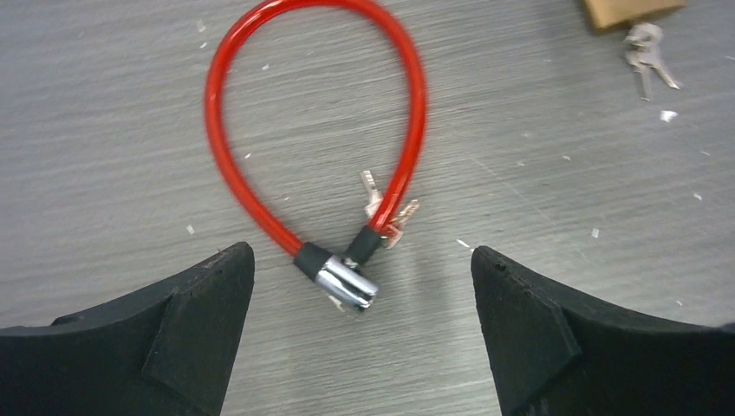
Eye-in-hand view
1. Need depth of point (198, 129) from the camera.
approximately 29.0 centimetres
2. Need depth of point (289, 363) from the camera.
approximately 26.0 centimetres
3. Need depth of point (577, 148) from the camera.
approximately 27.5 centimetres
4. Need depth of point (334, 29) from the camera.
approximately 29.7 centimetres
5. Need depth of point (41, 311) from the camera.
approximately 27.3 centimetres
